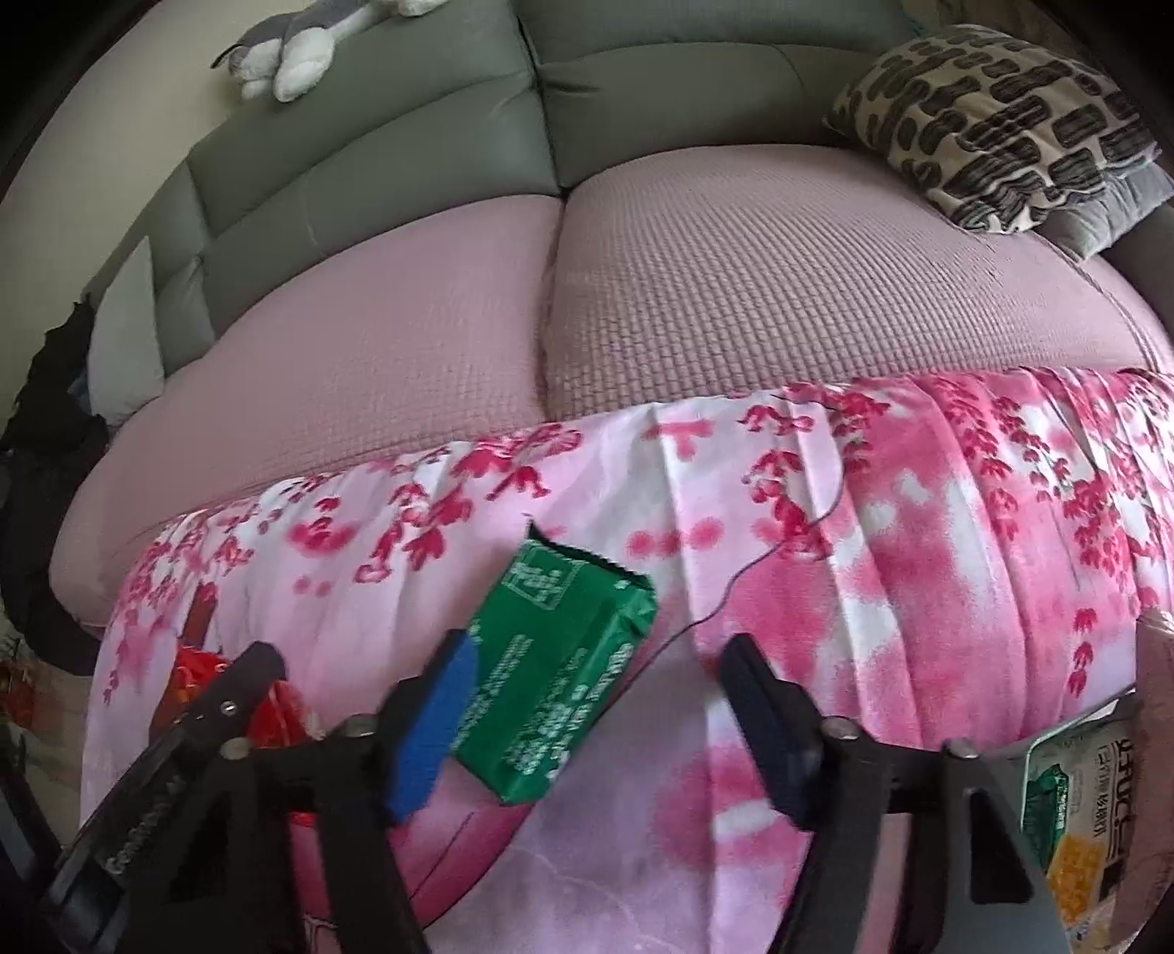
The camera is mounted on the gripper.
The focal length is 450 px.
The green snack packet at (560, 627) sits 11.8 cm from the camera.
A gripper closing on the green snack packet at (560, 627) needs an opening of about 4.4 cm.
